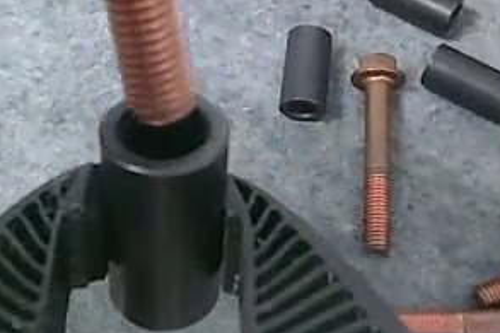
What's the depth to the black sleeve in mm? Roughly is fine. 119
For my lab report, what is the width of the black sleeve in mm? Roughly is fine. 20
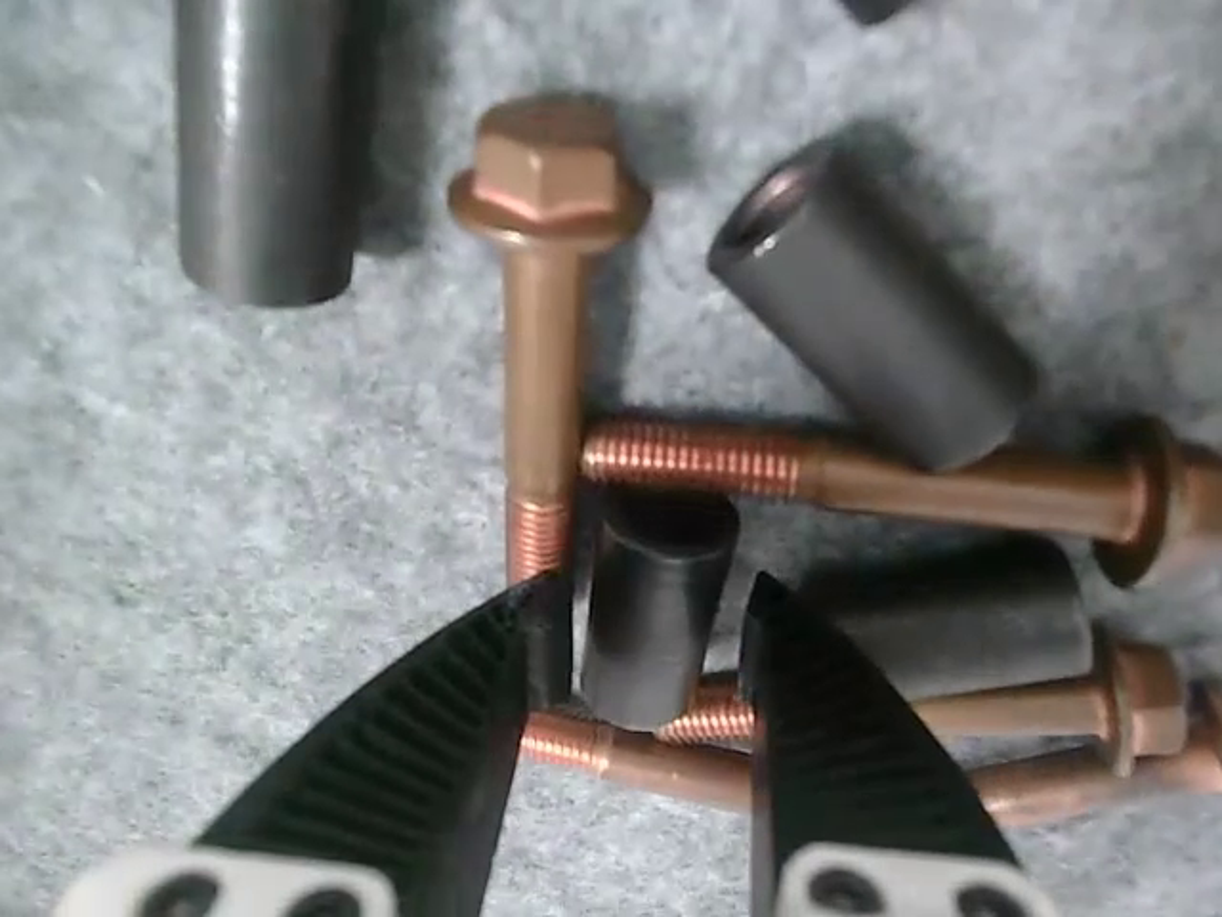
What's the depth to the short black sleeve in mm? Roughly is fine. 107
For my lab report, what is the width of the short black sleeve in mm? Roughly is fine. 17
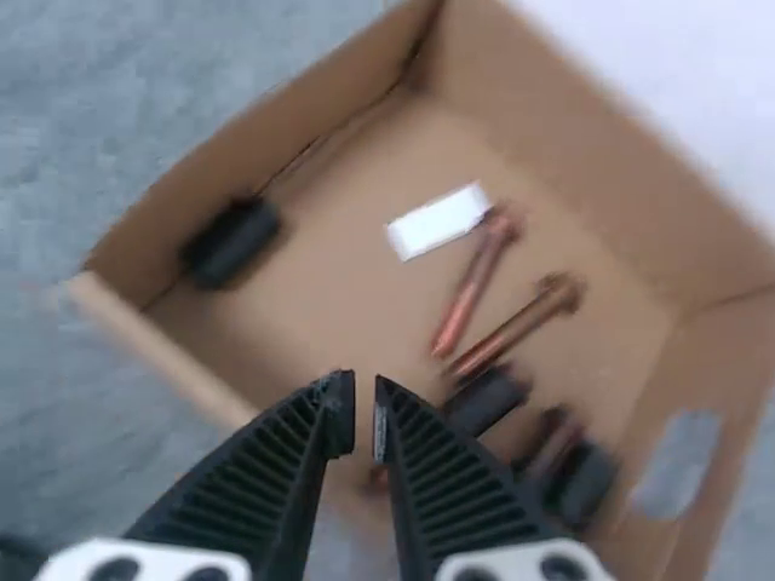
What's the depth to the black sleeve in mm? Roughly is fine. 193
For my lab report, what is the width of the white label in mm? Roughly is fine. 20
